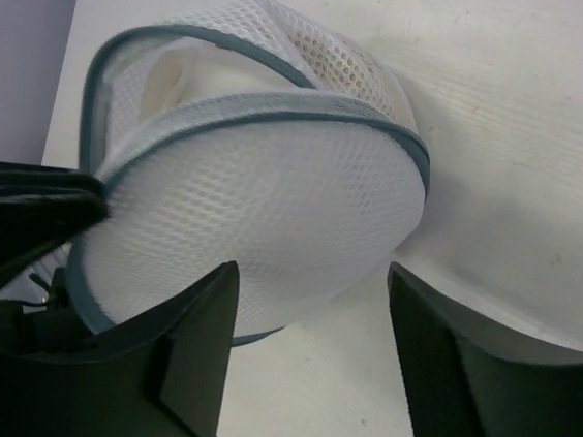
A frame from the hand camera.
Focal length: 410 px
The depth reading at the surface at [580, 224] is 19.6 cm.
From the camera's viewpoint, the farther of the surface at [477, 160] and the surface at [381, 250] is the surface at [477, 160].
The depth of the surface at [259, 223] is 14.8 cm.
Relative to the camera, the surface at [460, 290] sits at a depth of 23.3 cm.
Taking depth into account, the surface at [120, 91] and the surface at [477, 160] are 19.5 cm apart.
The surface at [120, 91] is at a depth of 20.2 cm.
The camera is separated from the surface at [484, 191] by 22.5 cm.
